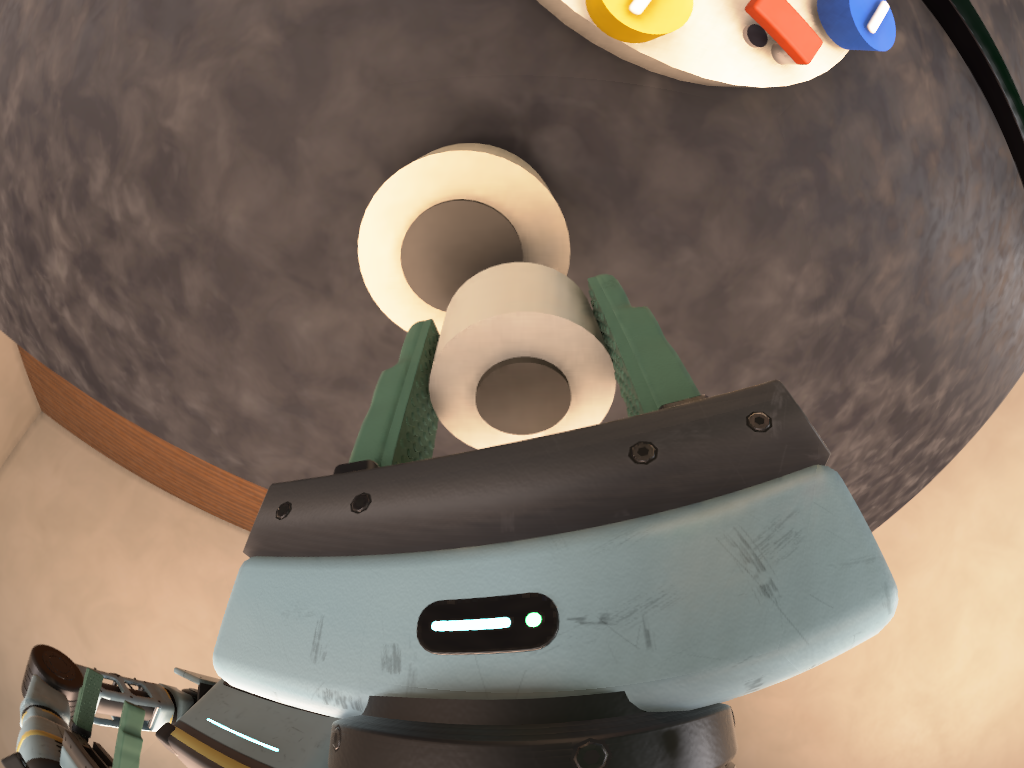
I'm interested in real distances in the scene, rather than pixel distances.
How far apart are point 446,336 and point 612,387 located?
0.055 metres

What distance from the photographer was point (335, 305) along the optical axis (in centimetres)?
22.7

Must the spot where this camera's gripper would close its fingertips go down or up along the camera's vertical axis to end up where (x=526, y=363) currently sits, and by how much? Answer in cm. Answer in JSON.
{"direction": "down", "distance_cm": 1.9}

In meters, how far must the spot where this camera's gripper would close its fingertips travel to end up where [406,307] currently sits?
0.061

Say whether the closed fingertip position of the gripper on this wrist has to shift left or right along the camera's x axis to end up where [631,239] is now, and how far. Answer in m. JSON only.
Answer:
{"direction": "right", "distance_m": 0.067}

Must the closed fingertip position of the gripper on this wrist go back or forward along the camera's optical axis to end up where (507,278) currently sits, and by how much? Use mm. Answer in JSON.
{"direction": "back", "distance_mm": 25}

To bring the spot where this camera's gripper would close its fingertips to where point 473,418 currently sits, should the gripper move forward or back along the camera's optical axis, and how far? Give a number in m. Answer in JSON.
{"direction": "back", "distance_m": 0.020}

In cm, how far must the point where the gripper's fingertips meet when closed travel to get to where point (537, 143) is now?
9.9

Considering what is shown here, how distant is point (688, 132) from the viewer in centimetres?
16.4

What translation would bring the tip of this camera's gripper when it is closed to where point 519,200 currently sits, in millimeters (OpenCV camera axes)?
(2, -51, 0)

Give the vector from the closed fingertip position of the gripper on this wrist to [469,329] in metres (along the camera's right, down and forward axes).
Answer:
(-0.013, 0.010, -0.041)

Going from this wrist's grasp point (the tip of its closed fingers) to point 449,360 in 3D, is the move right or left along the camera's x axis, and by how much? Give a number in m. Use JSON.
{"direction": "left", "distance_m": 0.020}

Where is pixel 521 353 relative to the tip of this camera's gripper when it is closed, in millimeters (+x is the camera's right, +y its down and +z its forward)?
(2, 16, -36)

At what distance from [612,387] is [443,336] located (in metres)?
0.056

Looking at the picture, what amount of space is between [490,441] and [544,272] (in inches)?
2.44

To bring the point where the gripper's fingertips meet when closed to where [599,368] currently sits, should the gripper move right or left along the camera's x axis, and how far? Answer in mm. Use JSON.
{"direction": "right", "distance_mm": 26}

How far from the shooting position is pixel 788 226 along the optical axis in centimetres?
19.4

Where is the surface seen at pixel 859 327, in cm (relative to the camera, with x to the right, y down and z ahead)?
(29.5, -4.8, 23.9)

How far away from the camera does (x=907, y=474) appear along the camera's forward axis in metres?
0.413

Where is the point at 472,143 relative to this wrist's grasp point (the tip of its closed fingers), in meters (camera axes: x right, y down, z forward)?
(-0.021, -0.094, 0.019)
